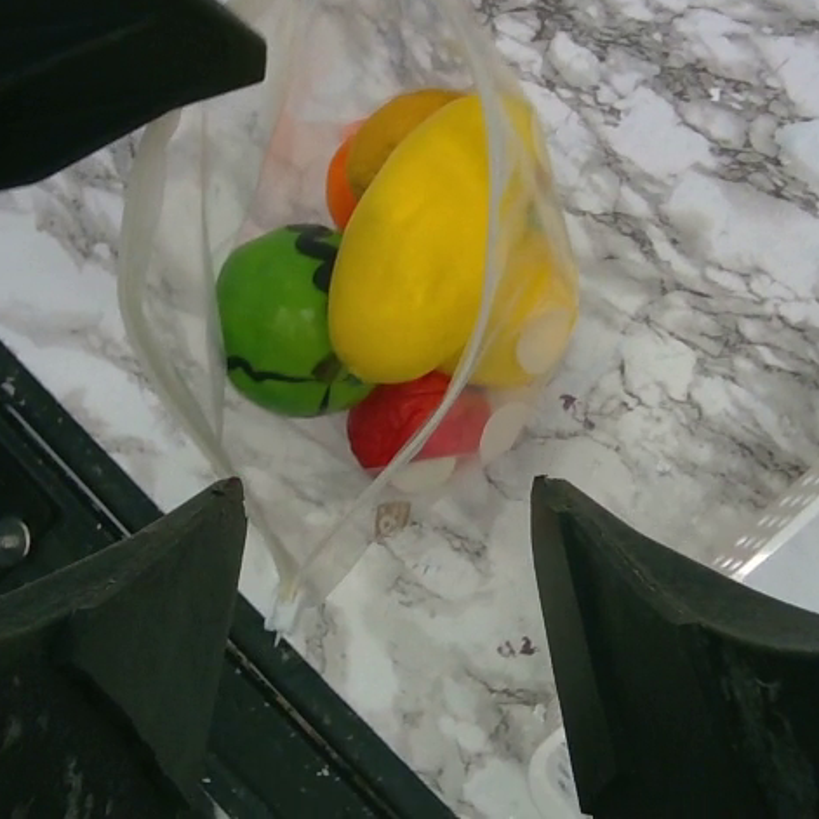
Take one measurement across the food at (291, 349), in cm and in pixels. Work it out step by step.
Real span ≈ 7.5 cm
Edges: (268, 233), (305, 415)
Span in the image = sqrt((305 - 268)^2 + (415 - 233)^2) = 186 px
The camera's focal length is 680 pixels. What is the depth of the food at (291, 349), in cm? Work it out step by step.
Depth = focal length * real span / span in the image = 680 * 7.5 / 186 = 27.4 cm
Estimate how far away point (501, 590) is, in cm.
37.6
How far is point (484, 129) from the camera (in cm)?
22.9
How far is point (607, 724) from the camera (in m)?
0.092
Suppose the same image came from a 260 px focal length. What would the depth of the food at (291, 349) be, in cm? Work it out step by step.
Depth = focal length * real span / span in the image = 260 * 7.5 / 186 = 10.5 cm
